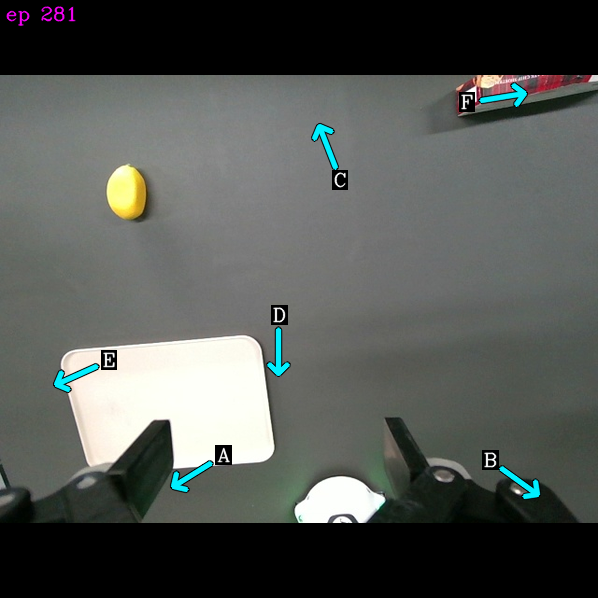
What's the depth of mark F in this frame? Around 50.1 cm
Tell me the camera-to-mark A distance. Around 70.6 cm
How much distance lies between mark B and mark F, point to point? Around 58.8 cm
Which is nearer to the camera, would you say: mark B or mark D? Mark B
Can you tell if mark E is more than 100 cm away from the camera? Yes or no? No
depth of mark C Around 54.7 cm
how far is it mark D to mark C Around 41.2 cm
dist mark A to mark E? Around 29.2 cm
